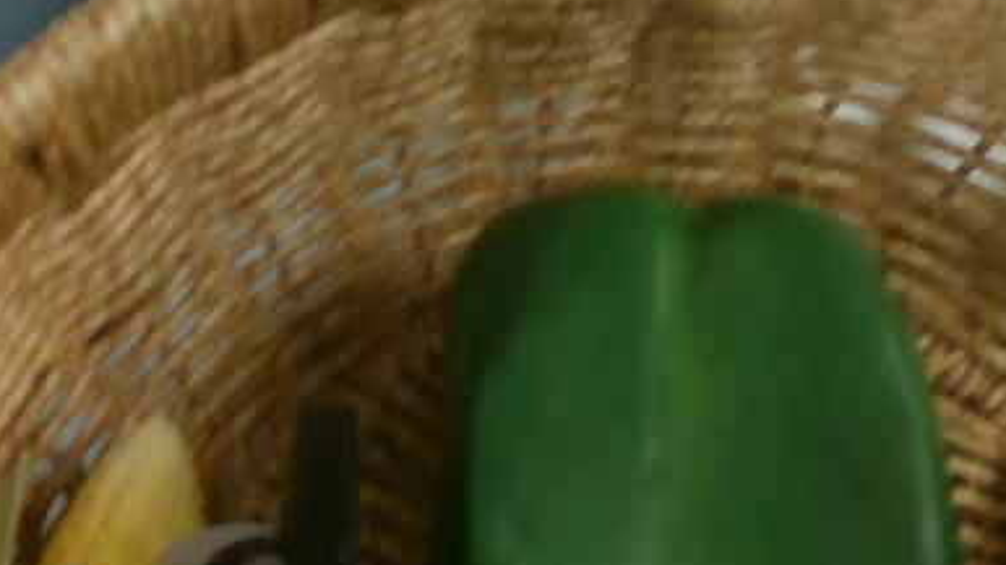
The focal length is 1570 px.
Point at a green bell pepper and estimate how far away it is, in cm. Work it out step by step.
Pixel: (704, 438)
Edge pixels: (457, 452), (939, 435)
Size in the image = √((939 − 457)² + (452 − 435)²) = 482 px
Real size ≈ 5.7 cm
Depth = focal length × real size / size in the image = 1570 × 5.7 / 482 = 18.6 cm
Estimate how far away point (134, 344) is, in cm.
22.2
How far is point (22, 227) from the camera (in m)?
0.20
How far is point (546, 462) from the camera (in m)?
0.19
